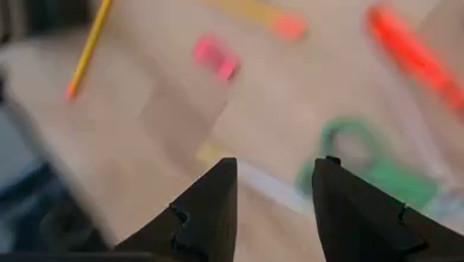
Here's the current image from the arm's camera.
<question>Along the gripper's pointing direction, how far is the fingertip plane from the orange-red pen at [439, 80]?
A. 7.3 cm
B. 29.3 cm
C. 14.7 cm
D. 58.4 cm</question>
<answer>C. 14.7 cm</answer>
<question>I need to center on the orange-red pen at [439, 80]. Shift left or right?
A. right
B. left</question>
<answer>A. right</answer>
